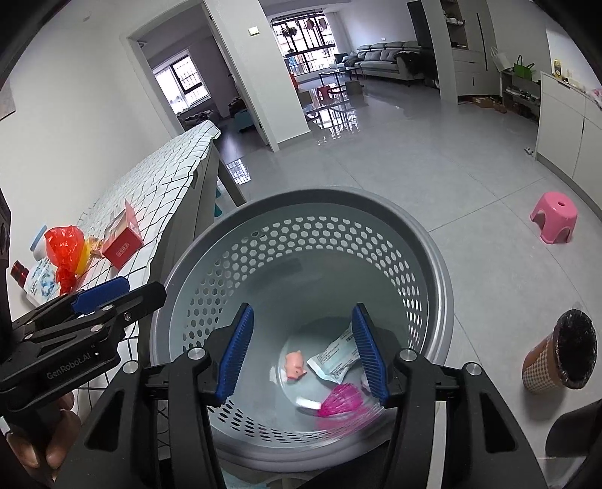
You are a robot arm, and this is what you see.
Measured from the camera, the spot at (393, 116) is 2.1 metres away.
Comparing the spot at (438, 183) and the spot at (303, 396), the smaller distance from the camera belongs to the spot at (303, 396).
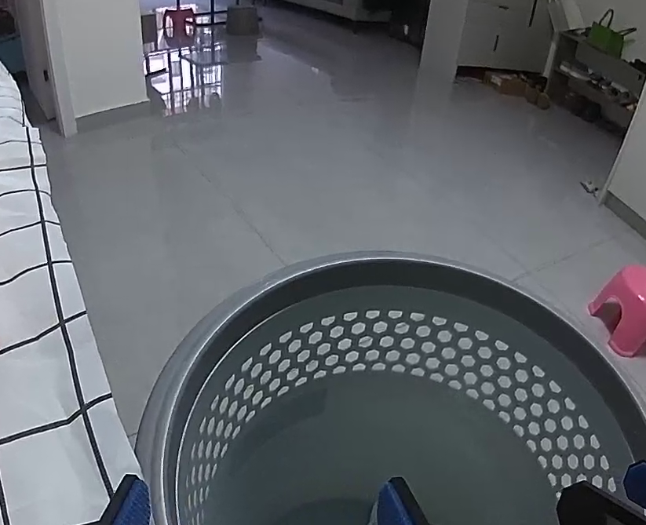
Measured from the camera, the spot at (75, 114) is 2.0 metres away.
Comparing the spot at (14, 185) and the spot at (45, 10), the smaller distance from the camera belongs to the spot at (14, 185).
